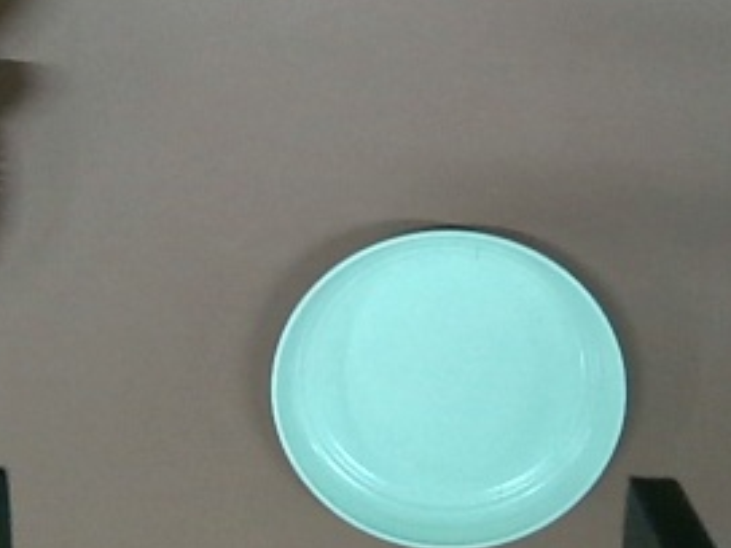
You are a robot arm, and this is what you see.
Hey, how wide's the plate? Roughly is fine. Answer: Edge to edge, the plate spans 20 centimeters.
